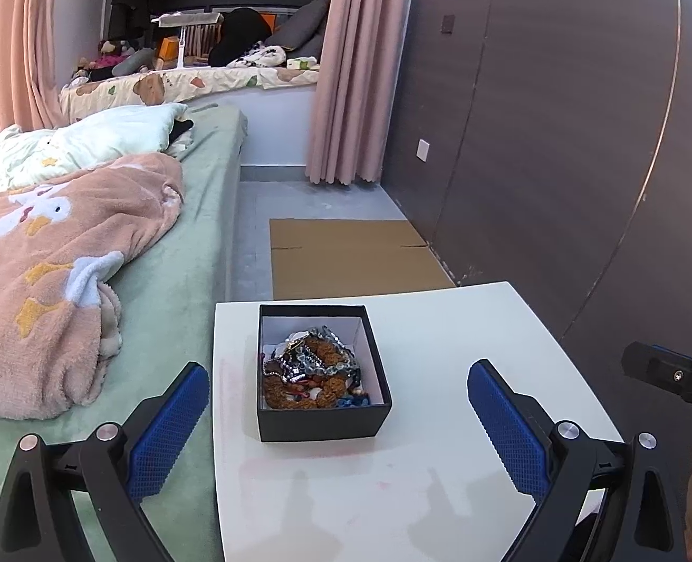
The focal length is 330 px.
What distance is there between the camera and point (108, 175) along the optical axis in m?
0.438

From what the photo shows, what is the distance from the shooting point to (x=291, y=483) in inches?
9.03

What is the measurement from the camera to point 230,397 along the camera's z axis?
0.933ft

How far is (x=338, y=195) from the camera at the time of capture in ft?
5.726

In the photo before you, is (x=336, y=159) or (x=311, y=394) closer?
(x=311, y=394)

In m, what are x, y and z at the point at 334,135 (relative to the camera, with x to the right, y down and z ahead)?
(-0.056, -0.749, 1.558)

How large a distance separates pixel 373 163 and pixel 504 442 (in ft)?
5.988

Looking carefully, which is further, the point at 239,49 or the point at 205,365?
the point at 239,49

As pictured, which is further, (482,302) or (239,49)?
(239,49)

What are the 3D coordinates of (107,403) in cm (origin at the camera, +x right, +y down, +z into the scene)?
(-23.7, 12.5, 24.3)

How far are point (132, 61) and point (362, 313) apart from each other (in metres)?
2.368

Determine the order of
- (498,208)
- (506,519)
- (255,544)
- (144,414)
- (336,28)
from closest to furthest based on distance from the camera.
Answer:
(144,414) < (255,544) < (506,519) < (498,208) < (336,28)

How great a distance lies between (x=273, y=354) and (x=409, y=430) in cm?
15.2

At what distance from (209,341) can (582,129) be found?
0.931m

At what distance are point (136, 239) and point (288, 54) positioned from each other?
64.36 inches

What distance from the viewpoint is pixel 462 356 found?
0.369 meters

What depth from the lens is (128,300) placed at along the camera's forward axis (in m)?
0.356

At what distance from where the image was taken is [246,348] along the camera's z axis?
33.4 cm

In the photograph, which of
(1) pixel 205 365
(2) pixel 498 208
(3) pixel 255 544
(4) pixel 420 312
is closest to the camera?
(3) pixel 255 544

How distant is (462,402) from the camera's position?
317mm

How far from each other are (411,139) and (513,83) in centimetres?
73.9

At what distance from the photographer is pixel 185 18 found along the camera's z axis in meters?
1.138

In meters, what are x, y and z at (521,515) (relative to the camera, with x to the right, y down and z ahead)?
(0.166, 0.221, 0.212)
